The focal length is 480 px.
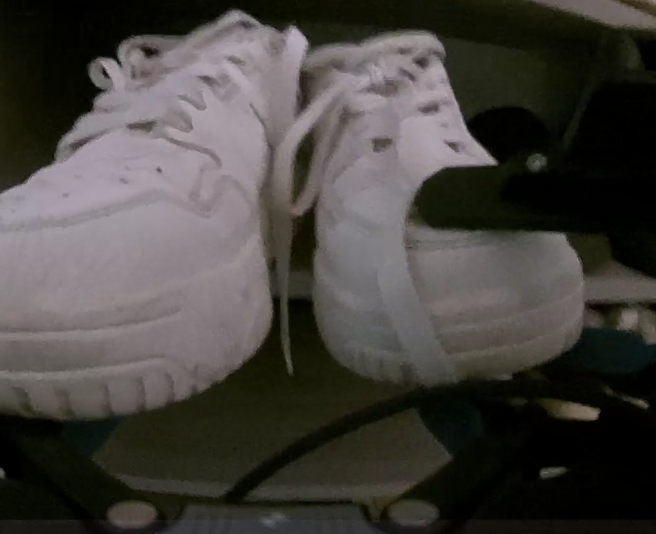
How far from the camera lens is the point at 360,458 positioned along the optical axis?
370 millimetres

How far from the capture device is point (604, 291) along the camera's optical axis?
0.29 m

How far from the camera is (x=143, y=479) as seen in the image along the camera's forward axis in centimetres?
32.0

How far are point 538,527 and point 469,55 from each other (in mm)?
537

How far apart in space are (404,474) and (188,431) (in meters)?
0.18

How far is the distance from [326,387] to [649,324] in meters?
0.32

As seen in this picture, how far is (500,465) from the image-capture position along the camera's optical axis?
2.95 inches

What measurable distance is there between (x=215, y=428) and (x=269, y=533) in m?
0.35

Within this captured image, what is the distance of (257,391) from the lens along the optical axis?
0.43 meters

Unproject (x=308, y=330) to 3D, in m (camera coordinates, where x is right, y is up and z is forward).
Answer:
(-0.022, -0.071, 0.530)

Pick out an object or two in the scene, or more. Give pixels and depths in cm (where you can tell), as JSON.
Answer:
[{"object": "grey cabinet shelf", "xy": [216, 453], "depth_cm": 35.7}, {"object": "black cable", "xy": [313, 440]}]

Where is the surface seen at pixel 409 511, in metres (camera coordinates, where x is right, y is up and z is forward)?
(0.013, -0.035, 0.063)

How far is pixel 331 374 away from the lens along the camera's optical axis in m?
0.47

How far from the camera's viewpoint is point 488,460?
7.6 cm

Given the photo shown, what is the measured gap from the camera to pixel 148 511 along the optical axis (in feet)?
0.19
